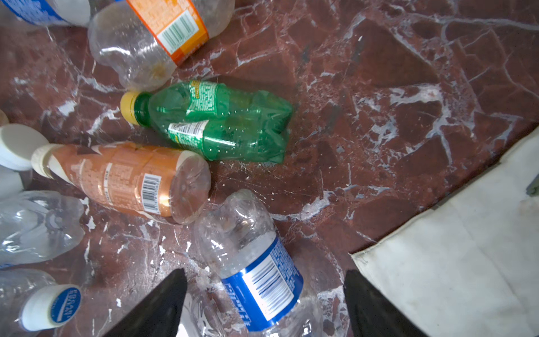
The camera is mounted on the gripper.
The alignment correction needed for the crushed green bottle seen at (222, 122) in the end effector's frame is 3 cm to the left and 5 cm up.
The along-axis distance from the fingertips to the brown bottle seen at (125, 177) works out to 6 cm.
The sideways and vertical offset from the gripper's axis to the brown bottle seen at (125, 177) is 10 cm to the left and 2 cm up.
